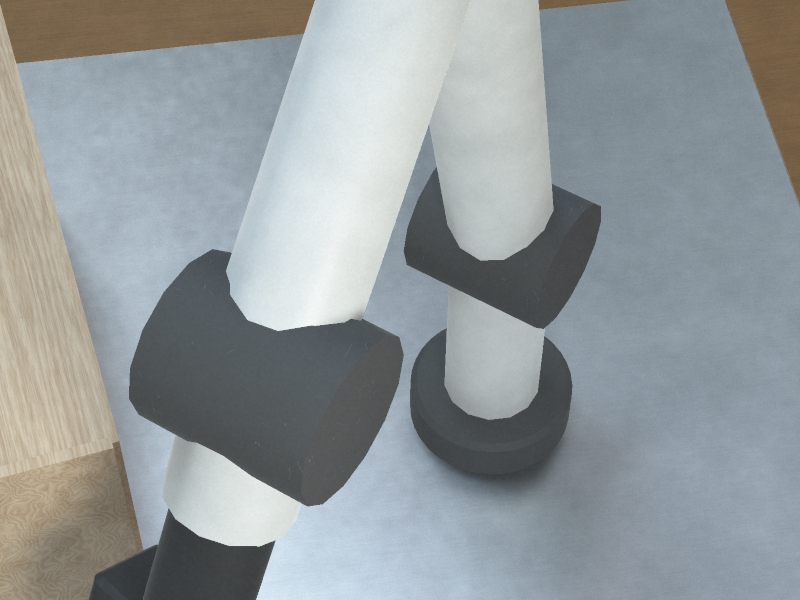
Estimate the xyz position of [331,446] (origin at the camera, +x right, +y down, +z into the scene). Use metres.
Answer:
(-0.028, 0.060, 0.756)

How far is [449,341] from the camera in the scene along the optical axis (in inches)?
44.86

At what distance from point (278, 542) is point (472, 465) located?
0.437ft

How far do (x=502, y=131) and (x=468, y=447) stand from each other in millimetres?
310

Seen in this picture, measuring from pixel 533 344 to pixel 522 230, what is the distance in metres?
0.133

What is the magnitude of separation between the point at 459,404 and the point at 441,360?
0.125 ft

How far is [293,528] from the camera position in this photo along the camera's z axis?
116.3 cm

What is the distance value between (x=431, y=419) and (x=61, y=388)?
1.087 ft

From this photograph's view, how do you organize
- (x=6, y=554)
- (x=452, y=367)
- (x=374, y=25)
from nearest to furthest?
(x=374, y=25) < (x=6, y=554) < (x=452, y=367)

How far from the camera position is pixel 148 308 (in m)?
1.266

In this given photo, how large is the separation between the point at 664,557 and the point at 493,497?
0.114 meters

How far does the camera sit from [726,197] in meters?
1.327

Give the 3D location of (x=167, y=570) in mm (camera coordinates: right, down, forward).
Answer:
(-104, 121, 819)

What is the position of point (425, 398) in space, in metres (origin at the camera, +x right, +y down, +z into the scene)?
(0.016, 0.063, 1.180)

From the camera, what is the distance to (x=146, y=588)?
0.844 m

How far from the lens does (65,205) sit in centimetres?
132.0

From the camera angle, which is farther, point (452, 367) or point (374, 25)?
point (452, 367)

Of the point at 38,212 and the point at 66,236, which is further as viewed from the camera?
the point at 66,236

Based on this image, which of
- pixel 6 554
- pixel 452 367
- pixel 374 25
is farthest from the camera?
pixel 452 367

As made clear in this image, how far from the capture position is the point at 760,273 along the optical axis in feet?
4.220

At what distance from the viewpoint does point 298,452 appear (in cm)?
73.5

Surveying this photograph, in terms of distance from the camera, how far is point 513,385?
1.143 m
